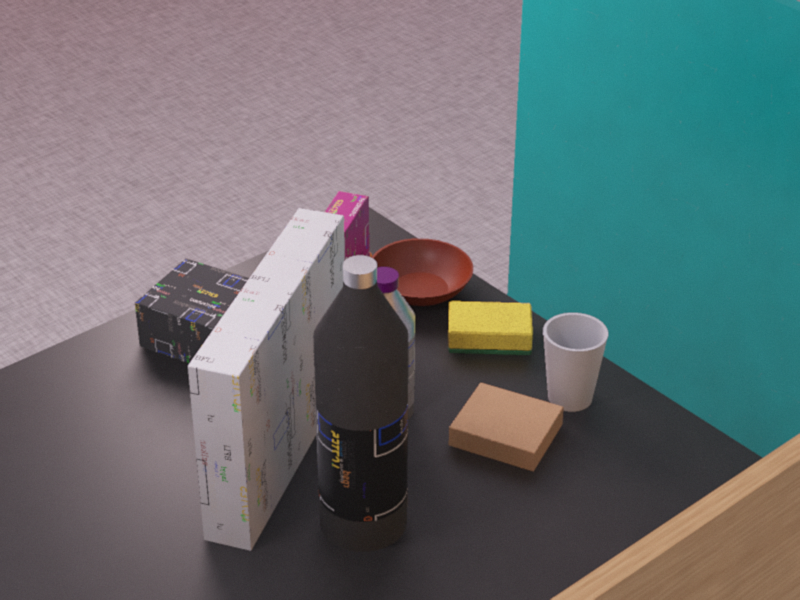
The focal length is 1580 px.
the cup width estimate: 0.06 m
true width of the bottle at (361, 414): 0.08 m
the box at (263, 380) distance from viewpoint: 1.49 m
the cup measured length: 0.10 m
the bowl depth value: 1.94 m
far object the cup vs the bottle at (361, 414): the cup
